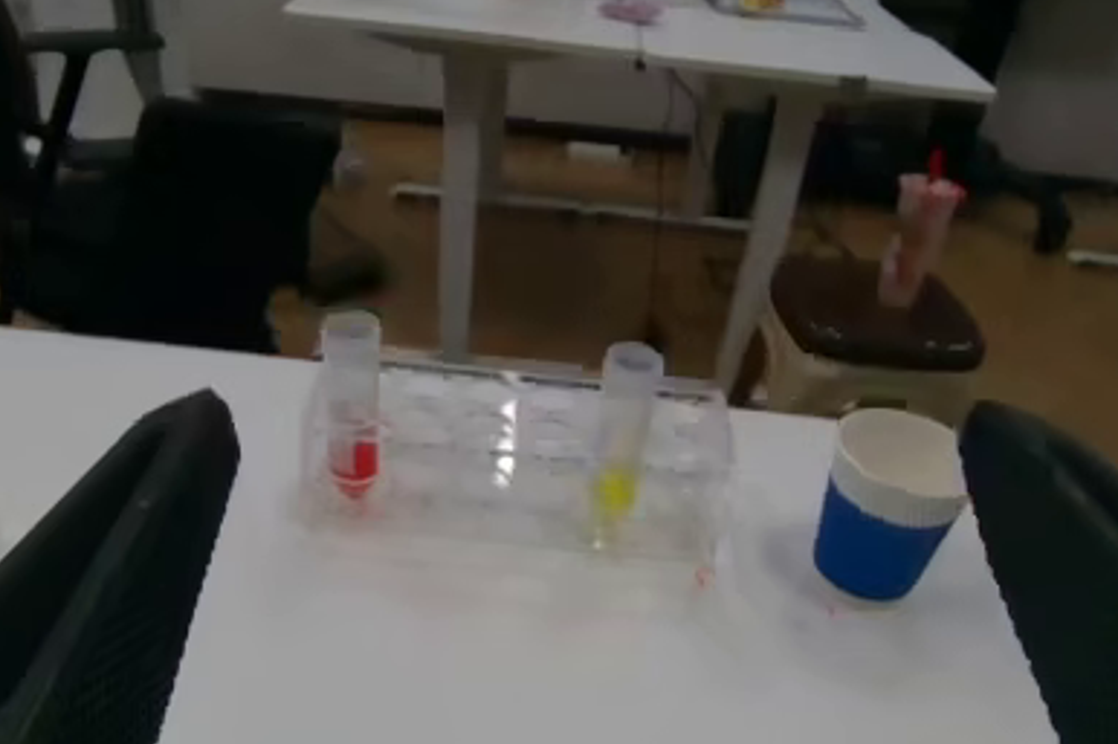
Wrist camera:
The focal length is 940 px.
breadth of the blue-and-white paper cup at (899, 487) (cm)	6.3
the blue-and-white paper cup at (899, 487) len (cm)	10.4
distance from camera to the blue-and-white paper cup at (899, 487) (cm)	47.4
